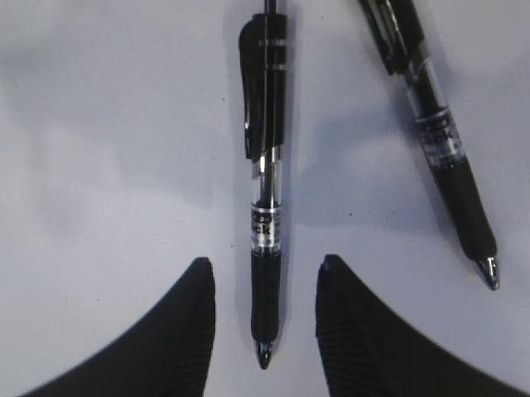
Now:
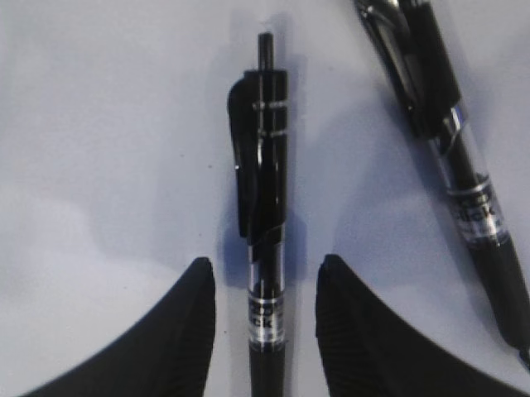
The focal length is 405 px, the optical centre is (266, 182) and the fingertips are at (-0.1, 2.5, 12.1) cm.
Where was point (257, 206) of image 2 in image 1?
[259, 129]
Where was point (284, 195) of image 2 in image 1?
[283, 122]
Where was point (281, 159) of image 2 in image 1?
[281, 90]
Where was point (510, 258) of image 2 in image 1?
[467, 176]
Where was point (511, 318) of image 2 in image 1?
[469, 231]
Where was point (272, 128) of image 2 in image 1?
[273, 62]
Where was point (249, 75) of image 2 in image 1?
[257, 17]
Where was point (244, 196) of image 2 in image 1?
[250, 124]
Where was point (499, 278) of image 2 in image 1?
[458, 194]
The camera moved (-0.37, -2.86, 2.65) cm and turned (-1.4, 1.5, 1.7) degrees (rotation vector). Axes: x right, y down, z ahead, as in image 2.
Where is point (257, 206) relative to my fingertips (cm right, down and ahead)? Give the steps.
Match in image 1: (259, 129)
Lens distortion: small
With the camera's turn undone = (259, 129) rotated by (1.4, -1.5, -1.7) degrees = (247, 119)
Parallax in y = 119 - 206 = -87 px
Pixels from centre = 119 - 182 = -63 px
Depth = (focal length × move down - pixels from centre × move ahead) / parallax = (405 × (-2.86) - (-63) × 2.65) / (-87) = (-1158.3 - (-166.95)) / (-87) = -991.35 / (-87) = 11.4 cm
Right of the camera = (x - centre x) × depth / focal length = (257 - 266) × 11.4 / 405 = -0.3 cm
Down from the camera = (y - centre y) × depth / focal length = (206 - 182) × 11.4 / 405 = 0.7 cm
From the fingertips = (right, down, depth) - fingertips = (-0.3, 0.7, 11.4) - (-0.1, 2.5, 12.1) = (-0.2, -1.8, -0.7) cm
Between the fingers? no
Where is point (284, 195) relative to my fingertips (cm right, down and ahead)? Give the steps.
Match in image 1: (283, 122)
Lens distortion: small
With the camera's turn undone = (283, 122) rotated by (1.4, -1.5, -1.7) degrees = (270, 112)
Parallax in y = 112 - 195 = -83 px
Pixels from centre = 112 - 182 = -70 px
Depth = (focal length × move down - pixels from centre × move ahead) / parallax = (405 × (-2.86) - (-70) × 2.65) / (-83) = (-1158.3 - (-185.5)) / (-83) = -972.8 / (-83) = 11.7 cm
Right of the camera = (x - centre x) × depth / focal length = (284 - 266) × 11.7 / 405 = 0.5 cm
Down from the camera = (y - centre y) × depth / focal length = (195 - 182) × 11.7 / 405 = 0.4 cm
From the fingertips = (right, down, depth) - fingertips = (0.5, 0.4, 11.7) - (-0.1, 2.5, 12.1) = (0.6, -2.1, -0.4) cm
Between the fingers? no
